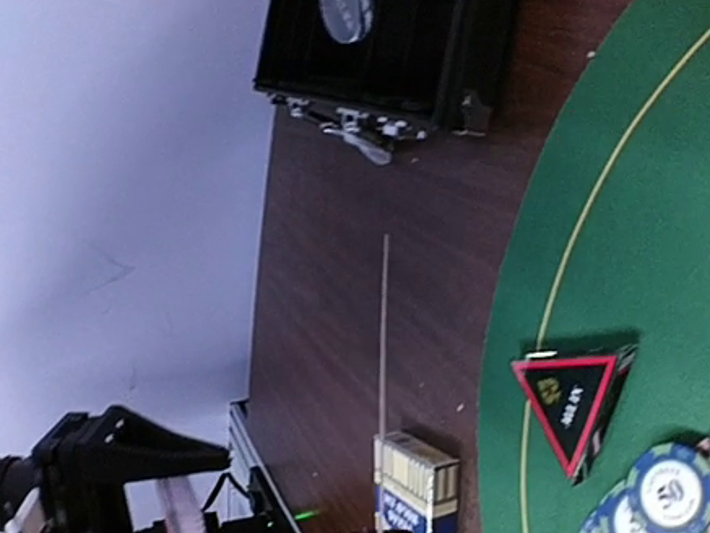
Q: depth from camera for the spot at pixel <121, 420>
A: 28.1 cm.
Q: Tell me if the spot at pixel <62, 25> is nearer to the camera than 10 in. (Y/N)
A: N.
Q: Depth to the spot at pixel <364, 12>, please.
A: 34.1 cm.
